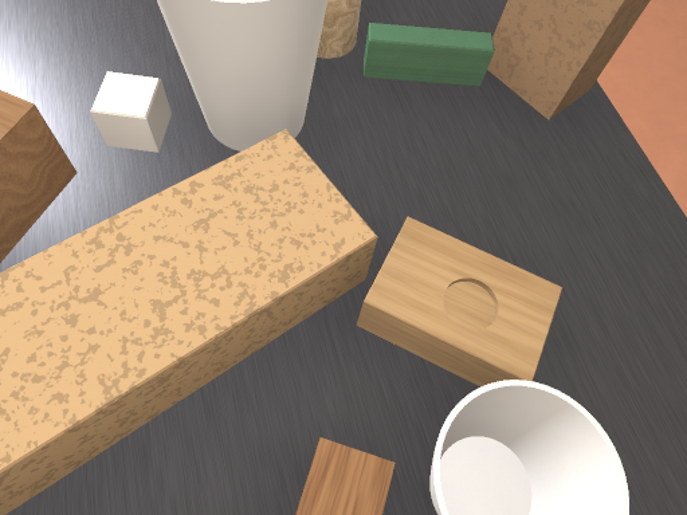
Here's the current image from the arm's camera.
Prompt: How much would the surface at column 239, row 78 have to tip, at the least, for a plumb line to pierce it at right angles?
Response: Approximately 83 degrees

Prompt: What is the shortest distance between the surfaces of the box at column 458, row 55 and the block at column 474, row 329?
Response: Approximately 118 mm

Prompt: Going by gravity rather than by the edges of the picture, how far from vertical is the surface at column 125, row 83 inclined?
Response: Approximately 90 degrees

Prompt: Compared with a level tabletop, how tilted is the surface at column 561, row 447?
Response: Approximately 78 degrees

